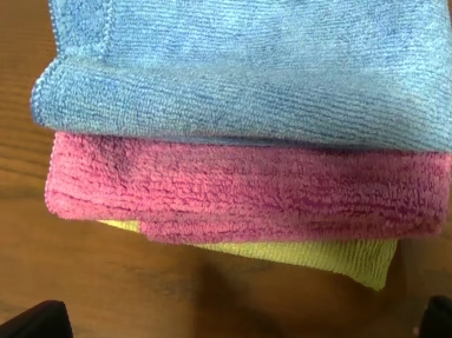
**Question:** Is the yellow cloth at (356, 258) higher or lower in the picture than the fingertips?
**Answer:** Higher

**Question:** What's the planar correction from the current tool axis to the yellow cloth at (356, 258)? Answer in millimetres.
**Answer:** Right by 51 millimetres; down by 28 millimetres

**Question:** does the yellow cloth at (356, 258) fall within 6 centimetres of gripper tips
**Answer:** No

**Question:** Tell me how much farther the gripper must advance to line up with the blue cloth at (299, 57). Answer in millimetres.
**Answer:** Roughly 75 millimetres

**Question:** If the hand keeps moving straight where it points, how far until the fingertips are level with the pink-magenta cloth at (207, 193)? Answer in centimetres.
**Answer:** Roughly 5.6 centimetres

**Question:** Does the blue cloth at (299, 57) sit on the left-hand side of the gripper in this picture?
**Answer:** No

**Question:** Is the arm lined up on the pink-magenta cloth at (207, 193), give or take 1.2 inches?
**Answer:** Yes

